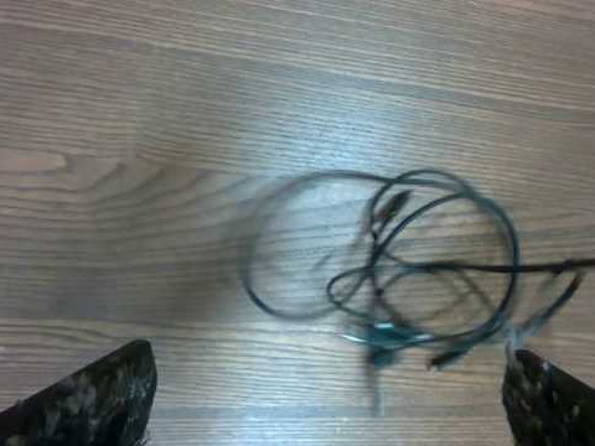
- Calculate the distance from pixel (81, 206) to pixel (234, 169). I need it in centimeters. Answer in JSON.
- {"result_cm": 11.6}
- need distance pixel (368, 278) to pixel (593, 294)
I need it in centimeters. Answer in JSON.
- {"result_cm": 23.7}
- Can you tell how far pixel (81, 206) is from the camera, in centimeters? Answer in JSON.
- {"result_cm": 31.5}
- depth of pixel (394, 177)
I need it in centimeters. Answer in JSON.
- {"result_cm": 34.1}
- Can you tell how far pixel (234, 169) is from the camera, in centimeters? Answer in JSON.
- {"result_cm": 32.5}
